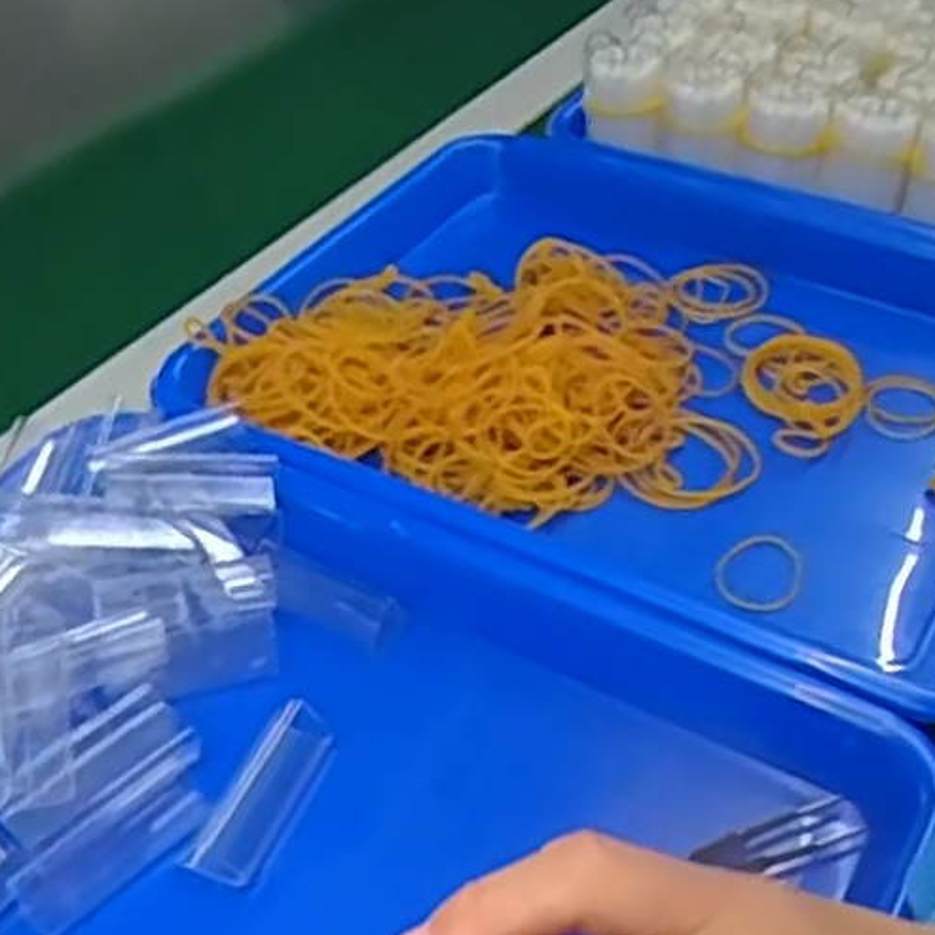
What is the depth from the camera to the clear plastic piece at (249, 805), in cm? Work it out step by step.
Opposite edges: (316, 714), (212, 881)
Real size across the view ≈ 5.7 cm
Size in the image = √((316 - 212)² + (881 - 714)²) = 197 px
Focal length ≈ 1270 px
Distance = focal length × real size / size in the image = 1270 × 5.7 / 197 = 36.7 cm
